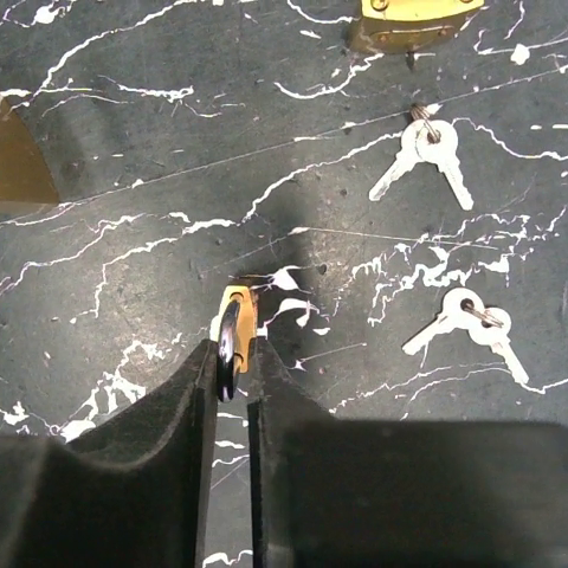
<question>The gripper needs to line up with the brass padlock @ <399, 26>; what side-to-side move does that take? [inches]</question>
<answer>2.1 in to the right, approximately.</answer>
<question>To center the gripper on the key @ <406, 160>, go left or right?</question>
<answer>From what I can see, right.</answer>
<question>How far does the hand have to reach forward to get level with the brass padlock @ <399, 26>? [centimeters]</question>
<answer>Estimated 8.3 cm.</answer>
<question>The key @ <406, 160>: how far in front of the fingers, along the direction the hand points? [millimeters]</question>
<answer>Roughly 74 mm ahead of the tips.</answer>
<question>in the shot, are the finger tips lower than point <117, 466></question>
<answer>No.</answer>
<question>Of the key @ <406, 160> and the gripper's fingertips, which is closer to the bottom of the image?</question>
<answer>The gripper's fingertips are closer to the bottom edge than the key @ <406, 160>.</answer>
